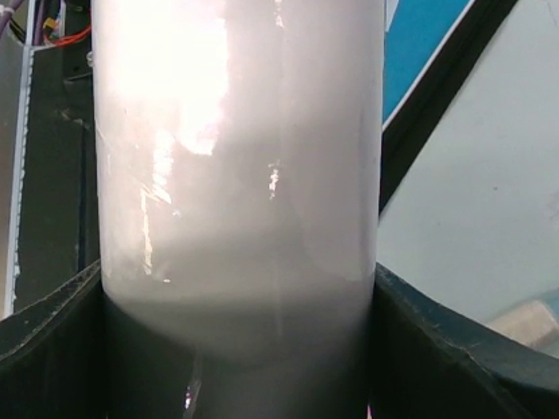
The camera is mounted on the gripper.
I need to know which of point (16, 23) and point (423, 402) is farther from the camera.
Point (16, 23).

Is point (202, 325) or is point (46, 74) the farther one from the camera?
Point (46, 74).

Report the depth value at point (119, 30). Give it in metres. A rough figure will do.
Around 0.10 m.

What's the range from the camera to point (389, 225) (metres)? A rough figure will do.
Around 0.38 m.

